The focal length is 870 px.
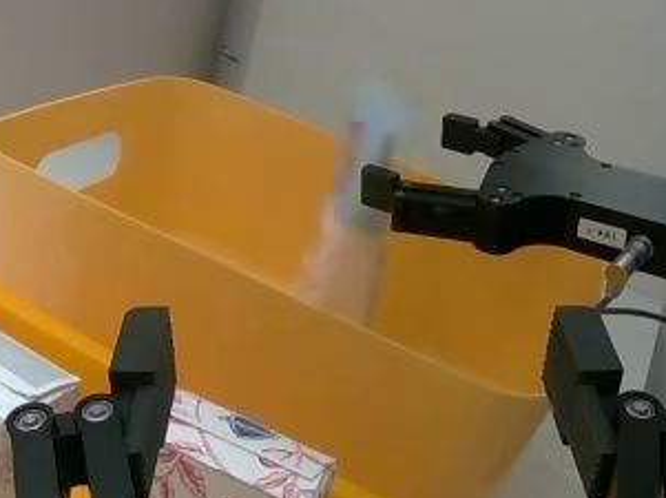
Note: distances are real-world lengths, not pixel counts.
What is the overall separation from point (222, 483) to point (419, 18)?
528 millimetres

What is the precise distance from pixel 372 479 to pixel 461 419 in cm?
5.3

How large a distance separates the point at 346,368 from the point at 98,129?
0.781 ft

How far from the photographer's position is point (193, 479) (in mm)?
276

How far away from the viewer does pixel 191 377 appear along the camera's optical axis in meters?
0.389

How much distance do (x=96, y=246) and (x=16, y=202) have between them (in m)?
0.047

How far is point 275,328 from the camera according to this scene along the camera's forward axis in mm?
362

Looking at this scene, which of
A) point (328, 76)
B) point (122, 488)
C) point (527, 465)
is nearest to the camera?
point (122, 488)

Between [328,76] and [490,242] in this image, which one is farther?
[328,76]

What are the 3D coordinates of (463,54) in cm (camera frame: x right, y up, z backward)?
(10.7, 16.0, -71.1)

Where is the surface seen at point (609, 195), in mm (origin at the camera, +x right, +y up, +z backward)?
(115, 22, -363)

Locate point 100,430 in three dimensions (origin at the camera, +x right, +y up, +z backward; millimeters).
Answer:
(-40, -31, -152)

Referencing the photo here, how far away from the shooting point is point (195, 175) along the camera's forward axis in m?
0.579

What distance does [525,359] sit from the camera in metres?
0.512

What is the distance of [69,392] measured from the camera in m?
0.292

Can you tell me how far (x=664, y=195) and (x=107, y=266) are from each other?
0.791 ft

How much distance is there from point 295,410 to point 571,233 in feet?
0.458

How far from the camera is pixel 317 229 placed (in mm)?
558

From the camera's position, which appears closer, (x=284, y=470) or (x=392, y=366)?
(x=284, y=470)

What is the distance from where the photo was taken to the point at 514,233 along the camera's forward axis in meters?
0.364

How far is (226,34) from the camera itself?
83.6 centimetres

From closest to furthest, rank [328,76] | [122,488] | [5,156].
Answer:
[122,488], [5,156], [328,76]
